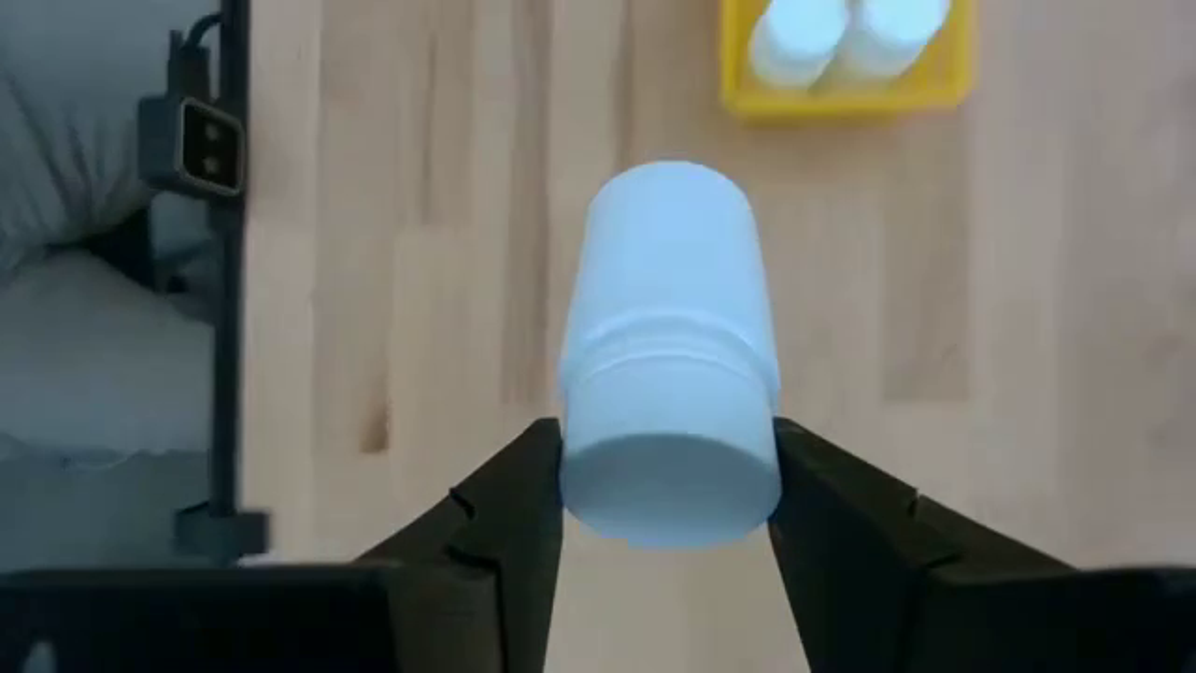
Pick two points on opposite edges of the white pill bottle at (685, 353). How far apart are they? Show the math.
Actual size: about 3.6 cm
Edges: (561, 356), (774, 352)
Size in pixels = sqrt((774 - 561)^2 + (356 - 352)^2) = 213 px
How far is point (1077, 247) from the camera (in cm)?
32.8
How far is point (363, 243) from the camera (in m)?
0.356
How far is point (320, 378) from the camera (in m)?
0.358
